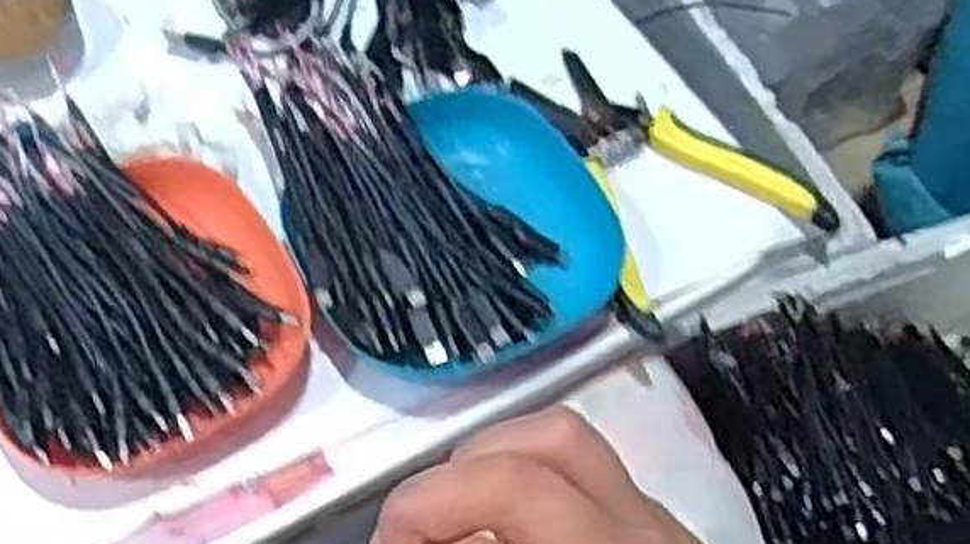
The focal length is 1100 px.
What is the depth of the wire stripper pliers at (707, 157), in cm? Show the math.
Edges: (511, 83), (662, 337)
Physical size across the view ≈ 14.5 cm
Apparent size = √((662 − 511)² + (337 − 83)²) = 295 px
Depth = focal length × physical size / apparent size = 1100 × 14.5 / 295 = 54.1 cm
